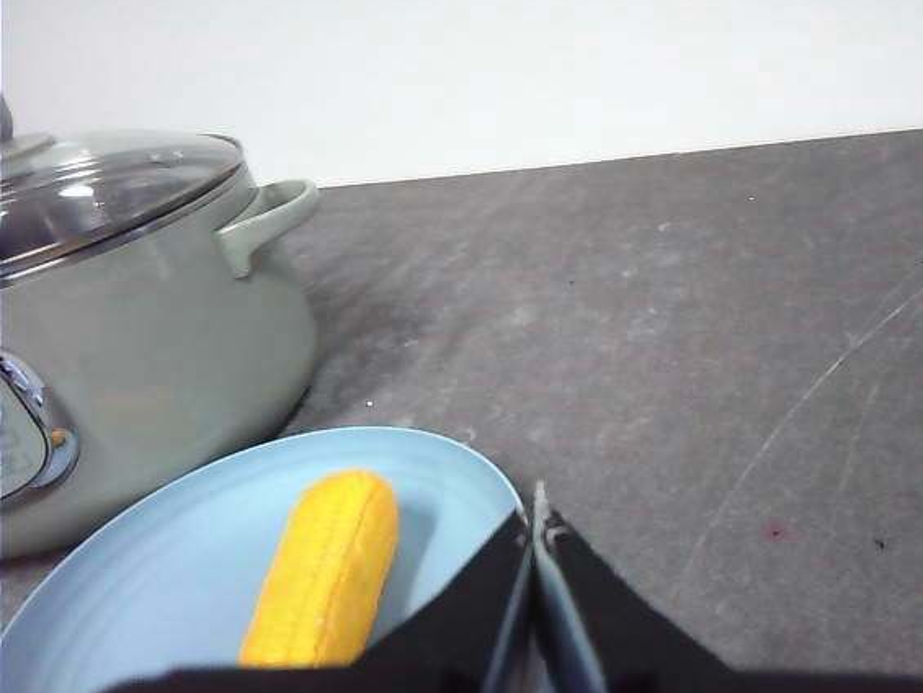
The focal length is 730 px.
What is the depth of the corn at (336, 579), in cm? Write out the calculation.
Real size ~ 4.0 cm
Endpoints: (274, 557), (379, 595)
Apparent size = sqrt((379 - 274)**2 + (595 - 557)**2) = 112 px
Depth = focal length * real size / apparent size = 730 * 4.0 / 112 = 26.1 cm
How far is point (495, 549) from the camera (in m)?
0.109
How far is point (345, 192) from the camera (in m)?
0.833
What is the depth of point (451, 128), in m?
0.784
